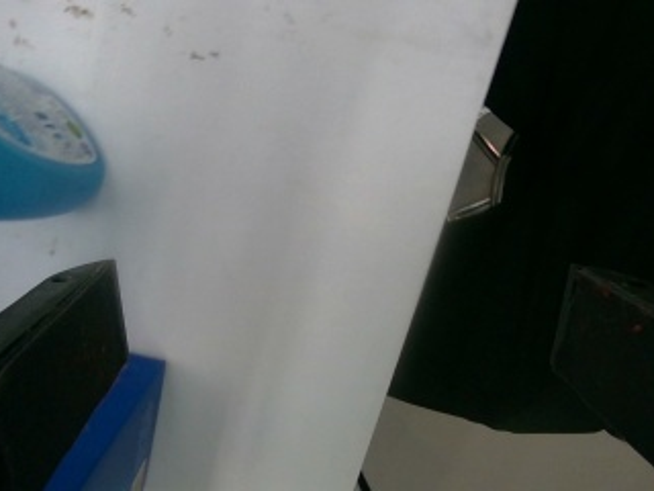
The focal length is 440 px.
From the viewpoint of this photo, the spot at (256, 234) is 26 centimetres away.
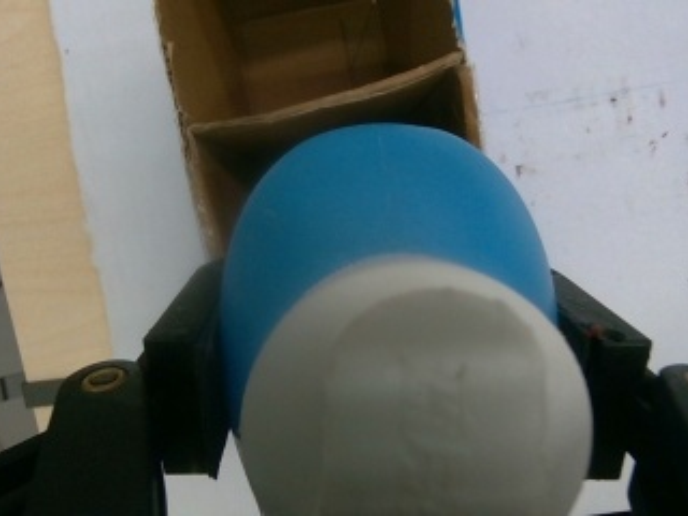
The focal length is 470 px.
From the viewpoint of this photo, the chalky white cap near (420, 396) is 5 centimetres away.
